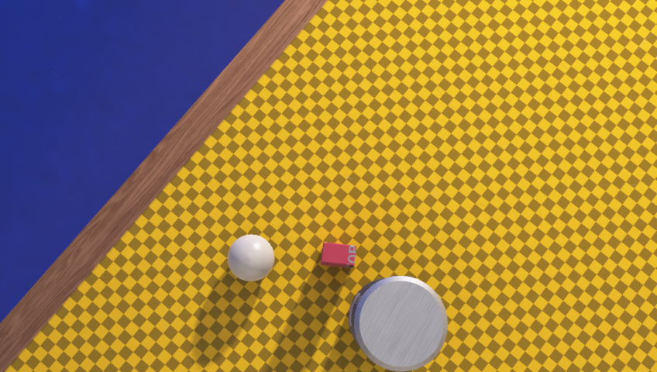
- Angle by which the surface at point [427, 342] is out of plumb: 90°
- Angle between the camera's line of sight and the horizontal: 81°
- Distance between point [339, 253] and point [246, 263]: 8.5 cm
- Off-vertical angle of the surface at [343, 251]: 90°
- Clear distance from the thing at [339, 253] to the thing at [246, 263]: 4.3 cm
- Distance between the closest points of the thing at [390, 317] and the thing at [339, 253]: 2.0 cm
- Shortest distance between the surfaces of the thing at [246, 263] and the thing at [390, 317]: 8.0 cm
